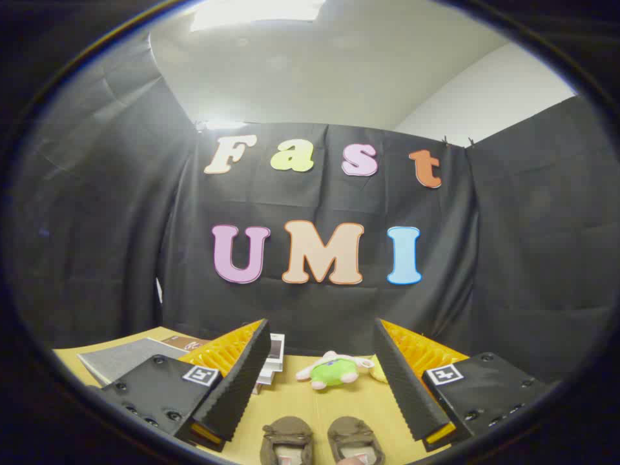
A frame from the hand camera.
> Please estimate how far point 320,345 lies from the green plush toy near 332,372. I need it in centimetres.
45.2
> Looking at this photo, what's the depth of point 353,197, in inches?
41.3
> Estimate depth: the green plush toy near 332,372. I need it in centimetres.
45.6
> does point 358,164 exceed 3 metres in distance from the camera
No
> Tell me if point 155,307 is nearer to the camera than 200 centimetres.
Yes
